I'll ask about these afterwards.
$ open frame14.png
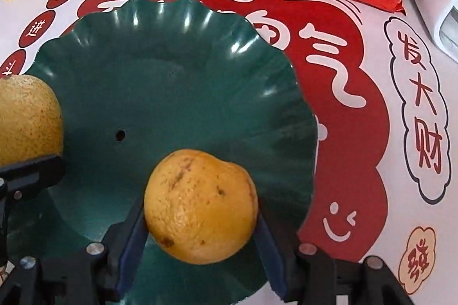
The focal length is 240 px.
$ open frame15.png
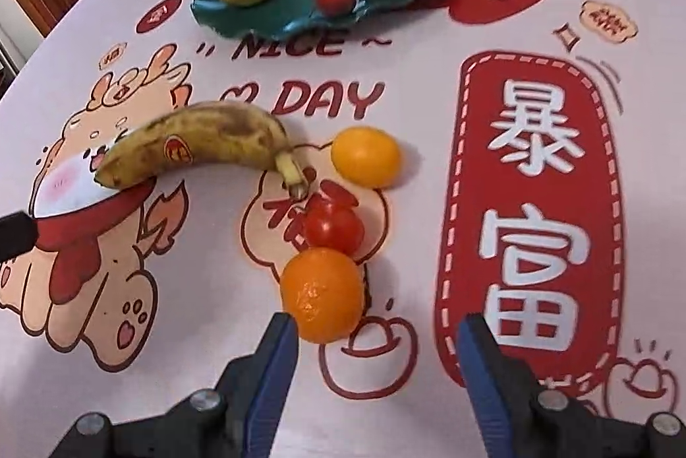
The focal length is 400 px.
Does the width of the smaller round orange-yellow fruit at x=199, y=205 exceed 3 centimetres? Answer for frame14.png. Yes.
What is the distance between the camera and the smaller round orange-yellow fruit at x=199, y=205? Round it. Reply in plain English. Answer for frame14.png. Approximately 9 centimetres.
